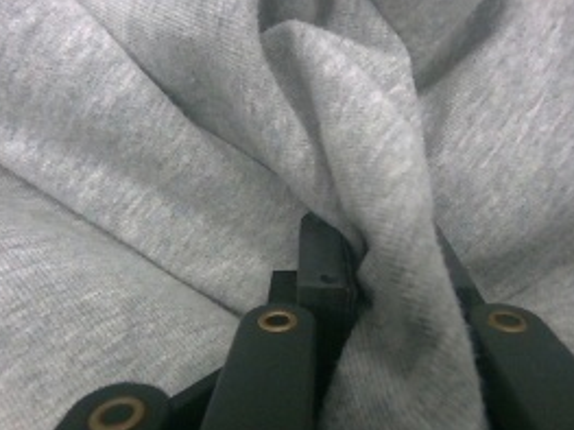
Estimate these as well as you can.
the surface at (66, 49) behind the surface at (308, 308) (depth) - 3.2 cm
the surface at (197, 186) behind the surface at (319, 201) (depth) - 2.0 cm
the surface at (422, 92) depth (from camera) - 10.9 cm
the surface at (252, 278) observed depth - 10.9 cm
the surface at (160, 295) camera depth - 9.8 cm
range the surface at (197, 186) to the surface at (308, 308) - 4.6 cm
